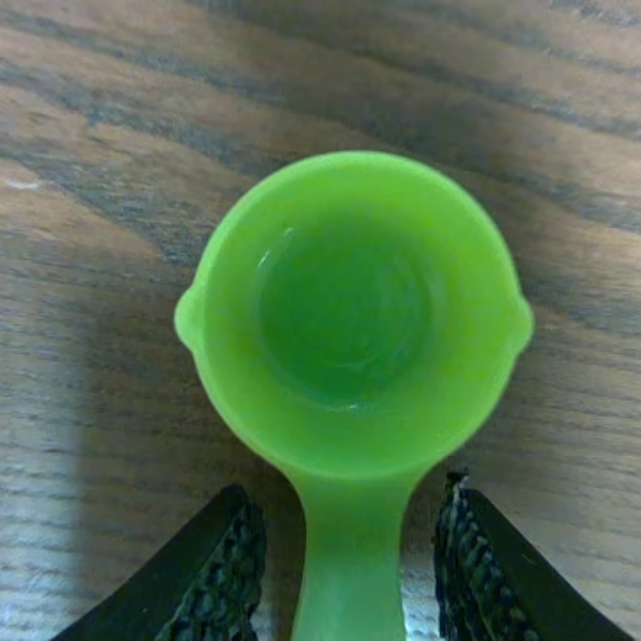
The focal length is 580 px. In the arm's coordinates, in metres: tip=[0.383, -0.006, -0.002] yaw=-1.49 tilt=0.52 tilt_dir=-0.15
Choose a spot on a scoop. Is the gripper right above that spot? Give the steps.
Scoop: pixel (357, 314)
Spot straight below the gripper: (349, 525)
Gap right in the image ≈ 0.000 m
Gap up in the image ≈ 0.035 m
Image right, in the arm's axes = (cos(yaw), sin(yaw)) = (cos(-1.49), sin(-1.49)) = (0.081, -0.997)
Image up, in the arm's axes = (-sin(yaw), cos(yaw)) = (0.997, 0.081)
Move = gap right × image right + gap up × image up = 0.000 × (0.081, -0.997) + 0.035 × (0.997, 0.081) = (0.035, 0.003) m
New position = tip + move = (0.383, -0.006) + (0.035, 0.003) = (0.418, -0.003) m
Distance to move = √(0.035² + 0.003²) = 0.035 m
Lined up (within 0.02 m)? 0.035 ≥ 0.02, so no
